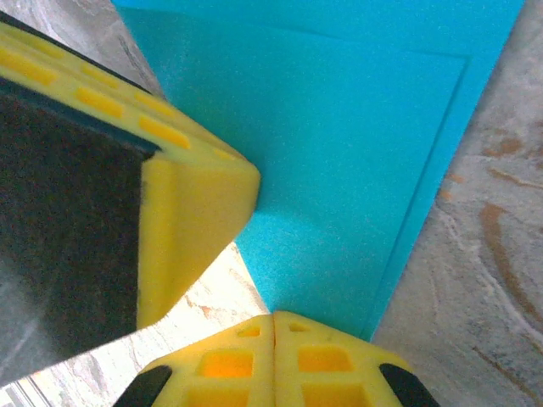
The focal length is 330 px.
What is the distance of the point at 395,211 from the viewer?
67mm

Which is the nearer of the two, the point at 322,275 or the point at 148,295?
the point at 148,295

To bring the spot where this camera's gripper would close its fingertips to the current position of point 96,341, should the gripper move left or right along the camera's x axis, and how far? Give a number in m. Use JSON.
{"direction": "left", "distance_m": 0.033}

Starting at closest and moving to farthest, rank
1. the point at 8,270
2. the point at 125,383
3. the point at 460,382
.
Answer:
the point at 8,270 → the point at 460,382 → the point at 125,383

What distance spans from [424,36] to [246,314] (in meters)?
0.083

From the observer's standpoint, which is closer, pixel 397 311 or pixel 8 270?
pixel 8 270

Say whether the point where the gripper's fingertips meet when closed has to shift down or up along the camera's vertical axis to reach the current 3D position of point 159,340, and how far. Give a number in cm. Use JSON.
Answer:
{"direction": "down", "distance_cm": 1.9}

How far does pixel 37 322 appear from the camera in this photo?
0.172 feet

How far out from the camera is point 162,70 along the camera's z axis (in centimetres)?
9.3

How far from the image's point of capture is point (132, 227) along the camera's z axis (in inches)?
2.05

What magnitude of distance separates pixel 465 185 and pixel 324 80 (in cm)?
3.4

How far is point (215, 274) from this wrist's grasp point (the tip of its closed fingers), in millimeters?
26

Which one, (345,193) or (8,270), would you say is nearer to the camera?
(8,270)

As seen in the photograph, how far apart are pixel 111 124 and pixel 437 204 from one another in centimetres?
5.9

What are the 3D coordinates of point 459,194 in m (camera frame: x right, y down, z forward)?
(0.035, -0.002, 0.062)

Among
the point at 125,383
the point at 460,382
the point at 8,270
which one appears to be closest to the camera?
the point at 8,270

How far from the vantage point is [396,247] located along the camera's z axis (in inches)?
2.73

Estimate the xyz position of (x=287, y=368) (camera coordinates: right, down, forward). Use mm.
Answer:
(3, 31, 63)

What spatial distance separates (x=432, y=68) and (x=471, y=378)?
0.063 m

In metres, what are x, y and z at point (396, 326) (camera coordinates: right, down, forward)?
(0.028, 0.028, 0.075)

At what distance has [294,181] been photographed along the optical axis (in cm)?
7.8

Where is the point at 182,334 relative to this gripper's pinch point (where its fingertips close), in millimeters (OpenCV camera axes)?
(-34, 13, 28)

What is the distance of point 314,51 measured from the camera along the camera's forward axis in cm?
6.8

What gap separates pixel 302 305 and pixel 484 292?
41 mm

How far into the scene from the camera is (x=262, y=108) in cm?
7.8

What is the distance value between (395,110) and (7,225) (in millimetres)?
65

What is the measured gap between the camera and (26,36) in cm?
6.6
